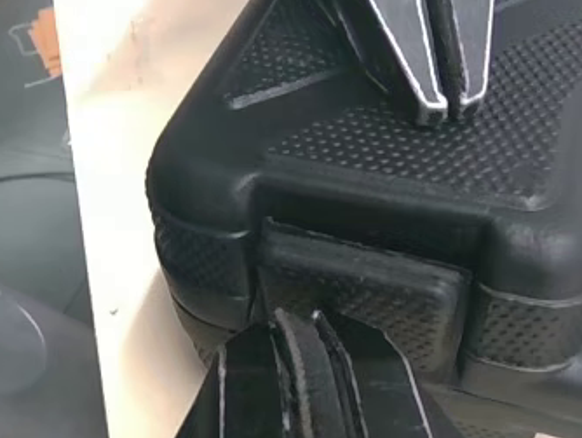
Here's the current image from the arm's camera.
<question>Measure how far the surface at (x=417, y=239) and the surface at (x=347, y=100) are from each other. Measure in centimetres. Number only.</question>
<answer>2.5</answer>
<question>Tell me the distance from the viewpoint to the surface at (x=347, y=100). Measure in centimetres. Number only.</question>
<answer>10.5</answer>
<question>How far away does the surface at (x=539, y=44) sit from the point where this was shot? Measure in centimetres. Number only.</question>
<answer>11.0</answer>
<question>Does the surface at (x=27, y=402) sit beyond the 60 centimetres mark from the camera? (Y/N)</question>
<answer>N</answer>
